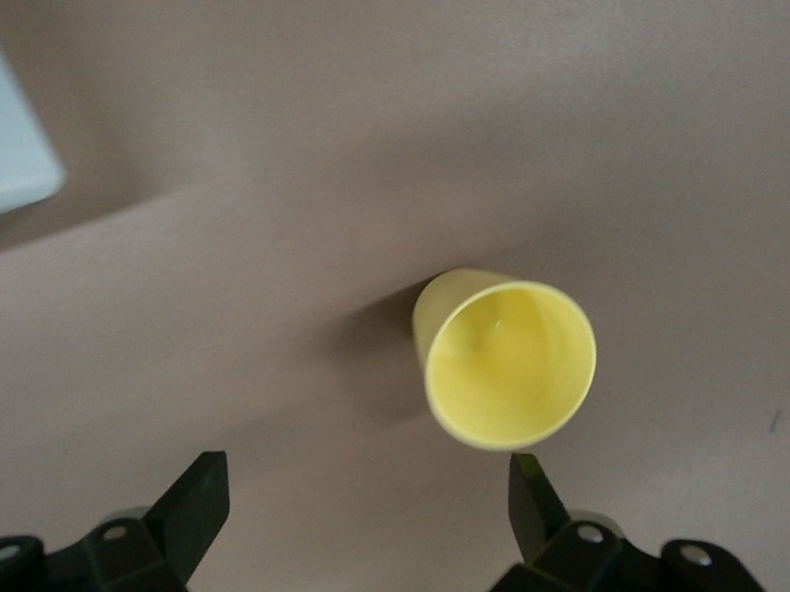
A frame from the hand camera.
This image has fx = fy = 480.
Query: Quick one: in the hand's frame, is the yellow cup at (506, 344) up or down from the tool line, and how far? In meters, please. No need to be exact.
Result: Up: 0.03 m
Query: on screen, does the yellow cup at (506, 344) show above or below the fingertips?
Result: Above
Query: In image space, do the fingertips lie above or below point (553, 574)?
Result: Above
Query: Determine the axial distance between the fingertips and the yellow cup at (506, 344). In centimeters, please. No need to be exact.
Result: About 11 cm
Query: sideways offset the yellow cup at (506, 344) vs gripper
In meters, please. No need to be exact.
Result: Right: 0.07 m
